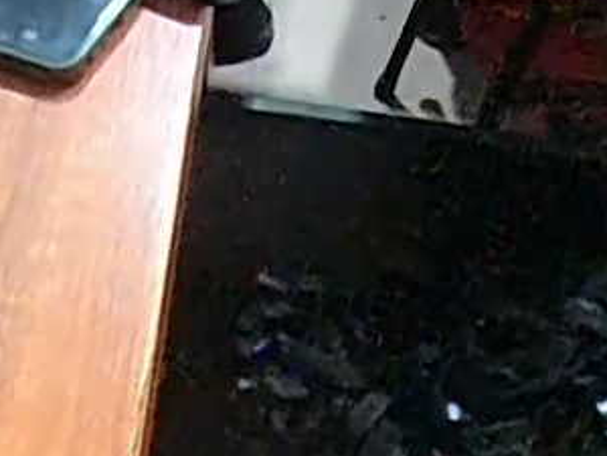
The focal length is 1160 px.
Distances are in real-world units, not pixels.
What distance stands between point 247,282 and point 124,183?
453 millimetres

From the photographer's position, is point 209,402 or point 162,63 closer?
point 162,63

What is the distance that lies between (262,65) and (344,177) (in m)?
0.507

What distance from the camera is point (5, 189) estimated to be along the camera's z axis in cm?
44.2

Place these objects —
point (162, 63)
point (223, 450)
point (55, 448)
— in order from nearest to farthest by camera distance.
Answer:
1. point (55, 448)
2. point (162, 63)
3. point (223, 450)

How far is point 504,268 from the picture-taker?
2.910 feet

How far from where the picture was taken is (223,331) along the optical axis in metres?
0.876

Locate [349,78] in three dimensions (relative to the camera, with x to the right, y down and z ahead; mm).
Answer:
(63, -211, 1647)

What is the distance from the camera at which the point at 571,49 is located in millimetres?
905

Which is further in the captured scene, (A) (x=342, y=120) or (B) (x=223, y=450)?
(A) (x=342, y=120)

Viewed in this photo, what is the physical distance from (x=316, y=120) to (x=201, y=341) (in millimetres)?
194

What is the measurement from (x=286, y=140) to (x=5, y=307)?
524mm

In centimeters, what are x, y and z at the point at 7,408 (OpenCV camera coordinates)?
(-9.7, 5.9, 37.5)

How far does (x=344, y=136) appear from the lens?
91.2cm

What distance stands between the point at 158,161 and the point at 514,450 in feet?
1.475

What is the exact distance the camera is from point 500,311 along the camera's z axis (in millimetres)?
873

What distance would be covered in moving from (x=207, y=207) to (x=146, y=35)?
40.8cm

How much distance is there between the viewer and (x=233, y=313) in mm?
886

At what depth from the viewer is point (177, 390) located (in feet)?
2.763

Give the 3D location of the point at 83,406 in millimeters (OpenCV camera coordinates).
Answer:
(-72, 58, 377)

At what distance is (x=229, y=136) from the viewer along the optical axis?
909 millimetres

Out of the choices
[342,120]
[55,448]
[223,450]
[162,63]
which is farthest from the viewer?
[342,120]

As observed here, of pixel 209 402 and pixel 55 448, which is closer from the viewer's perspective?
pixel 55 448
